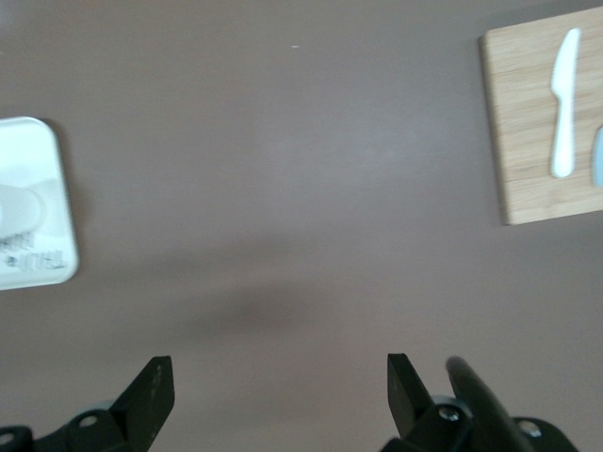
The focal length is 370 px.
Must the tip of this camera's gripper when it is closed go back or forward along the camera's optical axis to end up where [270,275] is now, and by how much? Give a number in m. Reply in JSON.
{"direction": "forward", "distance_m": 0.320}

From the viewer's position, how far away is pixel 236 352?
496mm

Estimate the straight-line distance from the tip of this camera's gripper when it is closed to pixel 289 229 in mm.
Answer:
318

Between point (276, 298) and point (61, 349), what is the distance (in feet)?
1.03

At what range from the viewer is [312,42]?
1.485 ft

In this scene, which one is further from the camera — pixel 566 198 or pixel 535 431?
pixel 566 198

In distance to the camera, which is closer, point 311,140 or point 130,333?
point 311,140

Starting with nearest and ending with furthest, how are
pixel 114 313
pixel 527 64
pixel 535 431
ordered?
pixel 535 431, pixel 527 64, pixel 114 313

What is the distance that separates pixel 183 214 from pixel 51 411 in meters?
0.35

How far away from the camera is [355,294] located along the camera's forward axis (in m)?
0.48

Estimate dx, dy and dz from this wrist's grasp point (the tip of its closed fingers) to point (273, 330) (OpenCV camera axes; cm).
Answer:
(-3.0, 7.9, 32.7)

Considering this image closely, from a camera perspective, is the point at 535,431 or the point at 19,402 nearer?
the point at 535,431

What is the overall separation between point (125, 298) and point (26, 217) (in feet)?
0.52

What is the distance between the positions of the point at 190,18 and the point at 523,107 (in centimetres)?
42.6

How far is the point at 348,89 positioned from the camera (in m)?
0.46

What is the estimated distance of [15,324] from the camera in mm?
505

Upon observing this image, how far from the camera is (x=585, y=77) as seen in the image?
432 mm

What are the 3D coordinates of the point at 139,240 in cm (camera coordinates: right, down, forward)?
(-21.9, 1.8, 48.6)

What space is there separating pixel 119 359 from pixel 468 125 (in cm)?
56.2

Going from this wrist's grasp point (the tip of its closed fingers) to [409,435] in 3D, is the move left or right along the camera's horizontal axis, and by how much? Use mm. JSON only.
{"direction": "right", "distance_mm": 38}

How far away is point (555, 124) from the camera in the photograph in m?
0.44

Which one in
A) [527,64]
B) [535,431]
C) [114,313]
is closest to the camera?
[535,431]

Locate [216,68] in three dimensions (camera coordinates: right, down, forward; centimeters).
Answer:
(-11.1, -20.2, 46.0)

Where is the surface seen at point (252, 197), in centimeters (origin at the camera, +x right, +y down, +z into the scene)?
(-6.6, -3.9, 47.5)

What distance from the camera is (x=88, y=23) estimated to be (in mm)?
459

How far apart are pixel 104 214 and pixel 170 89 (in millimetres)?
186

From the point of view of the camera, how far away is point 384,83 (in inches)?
17.89
